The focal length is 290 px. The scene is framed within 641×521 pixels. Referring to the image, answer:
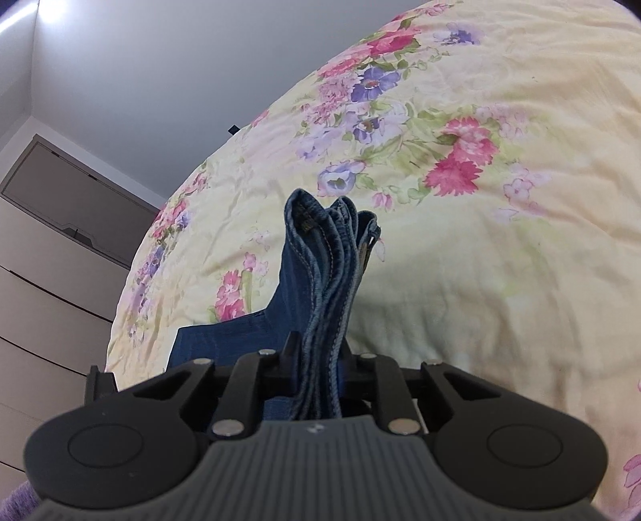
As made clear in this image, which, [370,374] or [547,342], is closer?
[370,374]

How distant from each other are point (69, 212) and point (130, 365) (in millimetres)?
2330

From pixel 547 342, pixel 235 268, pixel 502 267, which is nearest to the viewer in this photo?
pixel 547 342

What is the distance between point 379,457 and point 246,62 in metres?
2.14

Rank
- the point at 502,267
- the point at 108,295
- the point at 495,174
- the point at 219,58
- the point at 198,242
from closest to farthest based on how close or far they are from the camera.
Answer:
the point at 502,267, the point at 495,174, the point at 198,242, the point at 219,58, the point at 108,295

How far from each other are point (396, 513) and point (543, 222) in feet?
0.85

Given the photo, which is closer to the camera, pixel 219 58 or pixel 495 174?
pixel 495 174

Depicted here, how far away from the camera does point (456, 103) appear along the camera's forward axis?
30.2cm

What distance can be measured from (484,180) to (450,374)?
0.25 metres

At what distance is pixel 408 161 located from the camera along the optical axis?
329mm

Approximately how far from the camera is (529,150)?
228mm

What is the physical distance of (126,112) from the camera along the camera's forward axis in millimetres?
1907

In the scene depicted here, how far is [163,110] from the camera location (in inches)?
76.36

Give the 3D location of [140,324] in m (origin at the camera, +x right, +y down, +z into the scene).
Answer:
(-0.522, 0.160, 0.773)

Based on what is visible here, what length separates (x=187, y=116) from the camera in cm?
200.7

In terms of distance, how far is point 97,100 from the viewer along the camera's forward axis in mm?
1744

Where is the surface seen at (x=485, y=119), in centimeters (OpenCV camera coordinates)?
(19.0, -16.9, 26.8)

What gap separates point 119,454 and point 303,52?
6.647 feet

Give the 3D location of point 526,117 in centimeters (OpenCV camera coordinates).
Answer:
(22.8, -16.5, 23.5)

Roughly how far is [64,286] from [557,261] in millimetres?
2320

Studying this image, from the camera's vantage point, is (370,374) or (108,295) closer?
(370,374)

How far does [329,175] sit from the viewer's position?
41.8 cm

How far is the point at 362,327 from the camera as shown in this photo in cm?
28.6
